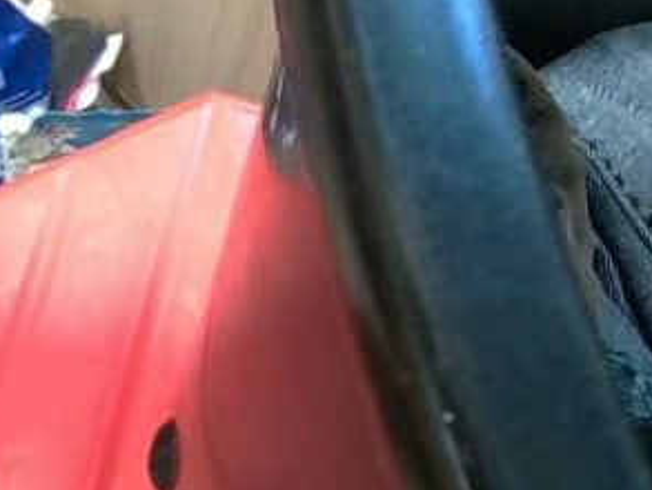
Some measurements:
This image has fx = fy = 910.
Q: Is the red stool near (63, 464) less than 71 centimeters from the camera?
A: yes
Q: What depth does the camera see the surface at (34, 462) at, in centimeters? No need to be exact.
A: 30
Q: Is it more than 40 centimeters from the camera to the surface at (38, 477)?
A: no
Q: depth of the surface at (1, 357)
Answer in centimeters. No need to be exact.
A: 32
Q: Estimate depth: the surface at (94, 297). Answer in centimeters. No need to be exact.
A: 33
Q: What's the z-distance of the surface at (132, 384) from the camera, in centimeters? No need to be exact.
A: 32
